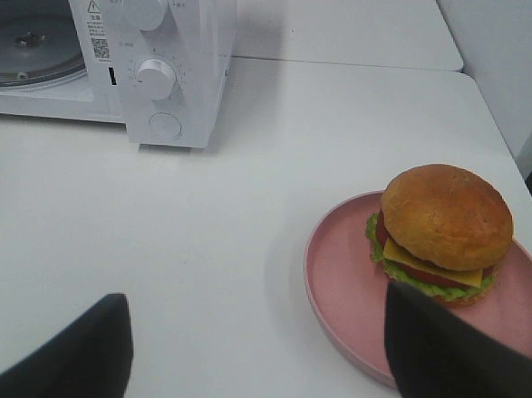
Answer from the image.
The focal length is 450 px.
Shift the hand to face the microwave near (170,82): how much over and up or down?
left: 7.8 centimeters and up: 2.7 centimeters
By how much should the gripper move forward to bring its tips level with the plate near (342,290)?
25.7 centimeters
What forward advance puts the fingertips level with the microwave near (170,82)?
36.7 centimeters
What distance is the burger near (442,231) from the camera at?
35.5 centimeters
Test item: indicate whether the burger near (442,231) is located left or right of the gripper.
right
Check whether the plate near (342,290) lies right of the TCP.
yes
